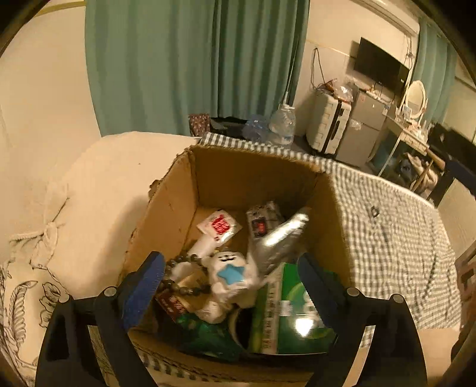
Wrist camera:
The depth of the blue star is 17.8 centimeters.
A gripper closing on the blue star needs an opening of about 2.7 centimeters.
